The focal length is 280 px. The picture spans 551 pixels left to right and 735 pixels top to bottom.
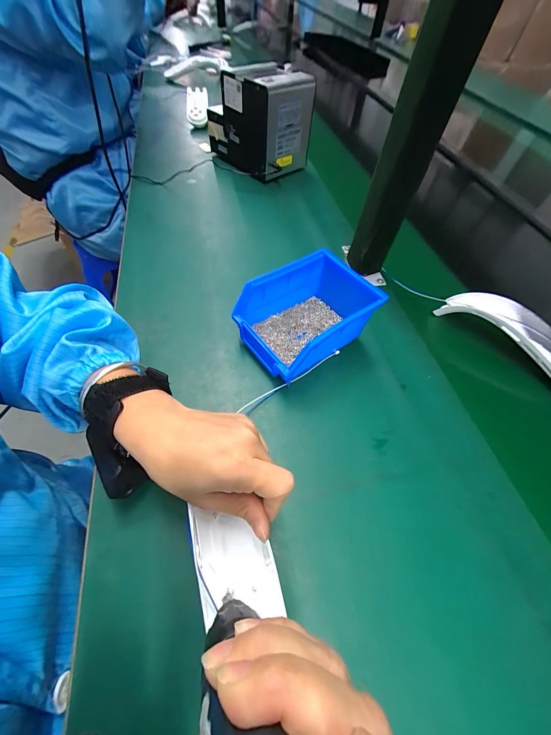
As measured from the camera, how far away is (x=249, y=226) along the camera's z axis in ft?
1.688

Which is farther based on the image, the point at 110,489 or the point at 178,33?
the point at 178,33

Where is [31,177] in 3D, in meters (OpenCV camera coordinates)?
(-0.577, -0.449, 0.666)

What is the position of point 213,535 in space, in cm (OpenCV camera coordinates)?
(-4.7, 12.7, 21.2)

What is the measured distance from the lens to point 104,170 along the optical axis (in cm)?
68.2

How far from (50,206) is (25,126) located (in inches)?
7.20

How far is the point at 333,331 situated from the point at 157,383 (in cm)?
17.0

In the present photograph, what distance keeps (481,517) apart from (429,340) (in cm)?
26.3

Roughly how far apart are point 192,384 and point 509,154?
6.499 ft

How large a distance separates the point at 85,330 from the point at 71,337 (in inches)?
0.45

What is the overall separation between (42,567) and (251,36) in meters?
2.087

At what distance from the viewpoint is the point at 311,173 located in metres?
0.645

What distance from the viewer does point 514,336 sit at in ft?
1.145

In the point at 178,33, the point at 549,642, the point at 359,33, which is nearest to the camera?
the point at 549,642

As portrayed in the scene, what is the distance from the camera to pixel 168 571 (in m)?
0.224

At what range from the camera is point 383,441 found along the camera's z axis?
0.970 ft

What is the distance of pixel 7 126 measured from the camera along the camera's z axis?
0.565 metres

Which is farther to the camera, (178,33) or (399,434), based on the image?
(178,33)

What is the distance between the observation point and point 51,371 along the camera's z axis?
0.699 ft

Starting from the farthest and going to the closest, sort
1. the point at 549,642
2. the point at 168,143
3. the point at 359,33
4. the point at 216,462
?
the point at 359,33 → the point at 168,143 → the point at 549,642 → the point at 216,462

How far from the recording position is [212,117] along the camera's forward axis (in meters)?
0.578

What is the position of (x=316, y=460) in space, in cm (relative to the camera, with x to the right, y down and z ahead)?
(4.1, 9.3, 28.1)
